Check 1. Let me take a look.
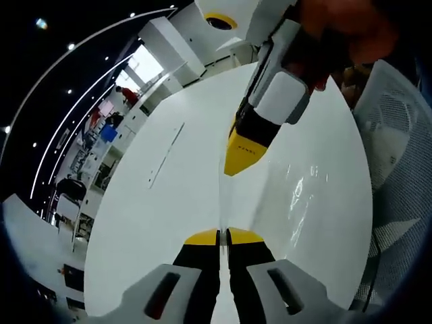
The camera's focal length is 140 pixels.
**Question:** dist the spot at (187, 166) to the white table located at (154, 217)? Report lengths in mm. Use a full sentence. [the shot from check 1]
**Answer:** The estimated distance from the white table located at (154, 217) to the spot at (187, 166) is 176 millimeters.

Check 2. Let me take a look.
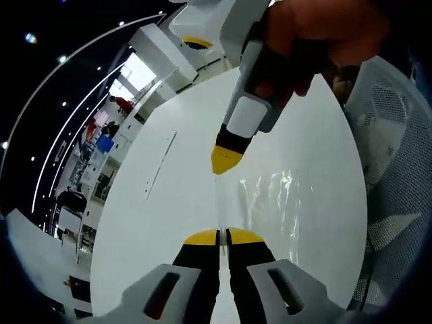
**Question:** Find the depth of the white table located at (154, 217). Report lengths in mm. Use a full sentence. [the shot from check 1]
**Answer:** The camera sees the white table located at (154, 217) at a depth of 351 millimeters.

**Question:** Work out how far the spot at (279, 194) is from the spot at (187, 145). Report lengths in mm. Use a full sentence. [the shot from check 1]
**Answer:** The distance from the spot at (279, 194) to the spot at (187, 145) is 331 millimeters.

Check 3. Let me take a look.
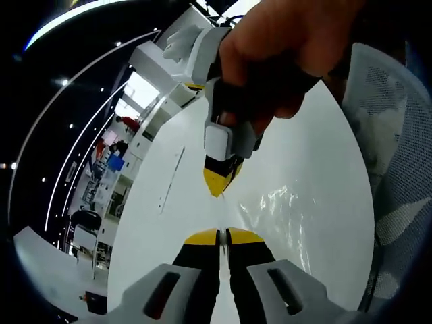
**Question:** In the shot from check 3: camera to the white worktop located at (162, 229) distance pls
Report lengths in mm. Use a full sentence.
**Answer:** The distance between the lens and the white worktop located at (162, 229) is 408 millimeters.

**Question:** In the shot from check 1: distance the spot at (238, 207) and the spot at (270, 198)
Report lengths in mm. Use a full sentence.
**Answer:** distance from the spot at (238, 207) to the spot at (270, 198) is roughly 62 millimeters

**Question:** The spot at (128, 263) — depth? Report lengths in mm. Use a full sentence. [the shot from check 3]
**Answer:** The spot at (128, 263) appears at a camera distance of 438 millimeters.

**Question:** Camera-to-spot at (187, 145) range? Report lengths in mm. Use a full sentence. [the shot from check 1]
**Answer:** The spot at (187, 145) lies at roughly 457 millimeters from the camera.

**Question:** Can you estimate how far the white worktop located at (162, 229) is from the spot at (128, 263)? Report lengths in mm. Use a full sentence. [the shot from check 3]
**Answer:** The actual distance between the spot at (128, 263) and the white worktop located at (162, 229) is close to 366 millimeters.

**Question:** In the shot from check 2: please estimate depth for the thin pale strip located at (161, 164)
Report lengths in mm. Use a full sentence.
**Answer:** The thin pale strip located at (161, 164) is at a depth of 500 millimeters.

